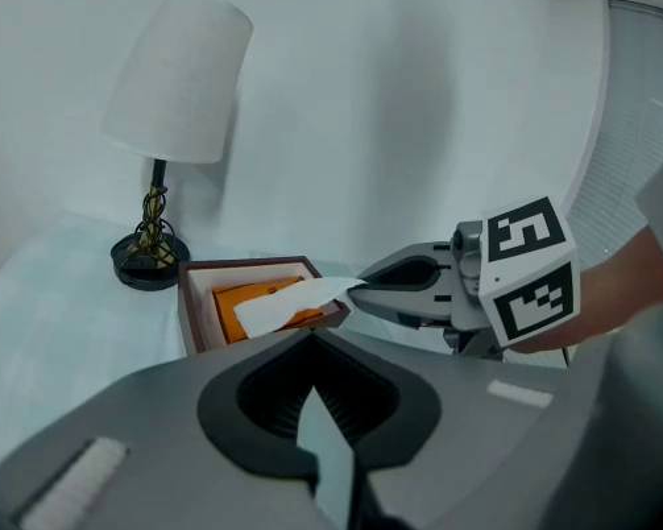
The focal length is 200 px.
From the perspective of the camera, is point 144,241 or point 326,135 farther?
point 326,135

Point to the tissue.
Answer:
(289, 305)

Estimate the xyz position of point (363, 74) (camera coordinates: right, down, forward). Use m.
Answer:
(0.068, -0.358, 0.276)

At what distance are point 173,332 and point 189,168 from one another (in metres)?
0.277

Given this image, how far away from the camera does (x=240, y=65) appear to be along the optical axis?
147 millimetres

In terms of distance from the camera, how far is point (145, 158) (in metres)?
0.232

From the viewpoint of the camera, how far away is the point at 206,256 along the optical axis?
356mm

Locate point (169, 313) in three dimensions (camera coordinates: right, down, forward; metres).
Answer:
(-0.229, 0.077, 0.234)

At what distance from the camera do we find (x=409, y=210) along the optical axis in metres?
0.546

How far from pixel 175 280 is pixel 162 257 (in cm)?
4.2

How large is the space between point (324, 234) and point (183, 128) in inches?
15.01

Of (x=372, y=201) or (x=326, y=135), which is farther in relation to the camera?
(x=372, y=201)

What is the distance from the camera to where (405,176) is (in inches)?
18.23

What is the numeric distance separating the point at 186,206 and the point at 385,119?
451mm

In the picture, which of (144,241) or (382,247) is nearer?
(144,241)

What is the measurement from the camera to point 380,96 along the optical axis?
31.4 centimetres

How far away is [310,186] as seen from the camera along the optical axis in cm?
39.7

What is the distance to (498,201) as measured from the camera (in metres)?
0.701
